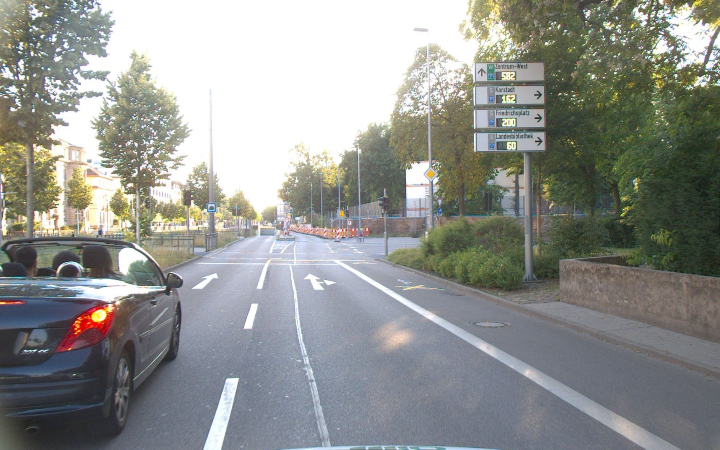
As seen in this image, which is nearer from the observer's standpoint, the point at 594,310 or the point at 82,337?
the point at 82,337

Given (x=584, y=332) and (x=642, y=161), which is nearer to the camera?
(x=584, y=332)

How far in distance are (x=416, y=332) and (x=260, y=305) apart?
388cm

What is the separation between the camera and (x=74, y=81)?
12.0m

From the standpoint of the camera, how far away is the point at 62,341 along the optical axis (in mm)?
3556

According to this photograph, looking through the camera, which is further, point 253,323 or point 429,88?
point 429,88

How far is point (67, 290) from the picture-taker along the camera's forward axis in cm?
421

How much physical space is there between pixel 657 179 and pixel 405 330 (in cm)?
491

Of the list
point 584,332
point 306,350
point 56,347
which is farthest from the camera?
point 584,332

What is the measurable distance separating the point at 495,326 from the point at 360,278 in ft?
30.4

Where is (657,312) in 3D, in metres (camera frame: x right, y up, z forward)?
(4.29, -1.28, 8.92)

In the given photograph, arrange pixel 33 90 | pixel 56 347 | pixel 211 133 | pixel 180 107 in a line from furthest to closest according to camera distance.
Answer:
pixel 211 133 → pixel 180 107 → pixel 33 90 → pixel 56 347

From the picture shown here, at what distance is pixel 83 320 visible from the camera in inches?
153

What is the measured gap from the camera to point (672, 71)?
1683cm

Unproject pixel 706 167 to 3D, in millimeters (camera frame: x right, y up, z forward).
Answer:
(5326, 801, 9459)

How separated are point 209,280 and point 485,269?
25.0 ft

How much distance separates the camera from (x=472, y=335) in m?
8.72

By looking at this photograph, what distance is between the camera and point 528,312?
11.3 metres

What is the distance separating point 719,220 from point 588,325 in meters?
2.46

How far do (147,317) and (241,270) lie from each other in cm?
1593

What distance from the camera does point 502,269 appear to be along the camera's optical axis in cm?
1418

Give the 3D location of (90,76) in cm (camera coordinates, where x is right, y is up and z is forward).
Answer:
(-556, 278, 1221)

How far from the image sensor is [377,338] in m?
8.38
